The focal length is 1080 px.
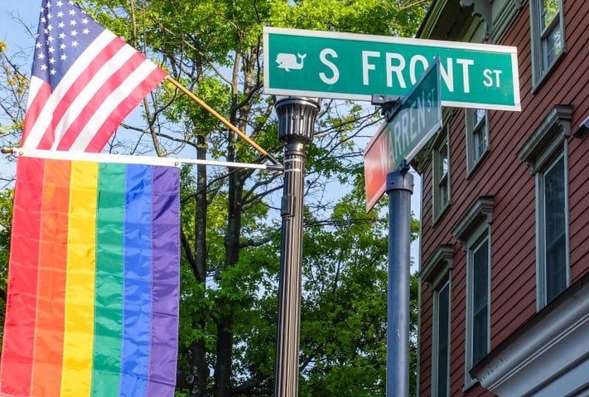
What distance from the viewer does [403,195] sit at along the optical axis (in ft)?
17.3

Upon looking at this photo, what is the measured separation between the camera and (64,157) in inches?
408

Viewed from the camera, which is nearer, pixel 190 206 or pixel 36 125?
pixel 36 125

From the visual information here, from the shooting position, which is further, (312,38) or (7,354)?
(7,354)

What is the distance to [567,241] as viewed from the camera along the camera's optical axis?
12.0 m

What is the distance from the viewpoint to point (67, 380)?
10.5m

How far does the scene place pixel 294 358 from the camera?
8.70 meters

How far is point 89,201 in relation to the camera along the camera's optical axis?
11.4 metres

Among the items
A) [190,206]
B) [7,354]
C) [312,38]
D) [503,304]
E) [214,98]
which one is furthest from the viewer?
[190,206]

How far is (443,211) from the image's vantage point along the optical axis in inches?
713

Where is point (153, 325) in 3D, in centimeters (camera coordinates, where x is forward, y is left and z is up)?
(1078, 139, -126)

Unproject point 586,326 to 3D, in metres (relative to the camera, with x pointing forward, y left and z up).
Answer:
(8.91, -2.42, -1.07)

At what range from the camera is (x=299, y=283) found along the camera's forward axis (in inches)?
354

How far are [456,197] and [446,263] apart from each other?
1.08 metres

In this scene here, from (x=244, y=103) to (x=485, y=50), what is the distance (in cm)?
1861

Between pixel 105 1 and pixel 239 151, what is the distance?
481 centimetres

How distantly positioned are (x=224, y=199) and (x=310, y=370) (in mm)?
6942

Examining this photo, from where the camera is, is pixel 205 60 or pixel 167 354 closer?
pixel 167 354

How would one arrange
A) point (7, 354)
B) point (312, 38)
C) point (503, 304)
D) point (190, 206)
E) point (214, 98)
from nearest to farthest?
point (312, 38) → point (7, 354) → point (503, 304) → point (214, 98) → point (190, 206)

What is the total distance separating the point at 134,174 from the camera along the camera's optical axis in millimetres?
11321

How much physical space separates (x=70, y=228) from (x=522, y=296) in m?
5.61

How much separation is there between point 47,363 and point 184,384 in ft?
48.1

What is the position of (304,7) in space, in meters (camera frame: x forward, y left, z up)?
(23.64, -0.22, 4.15)
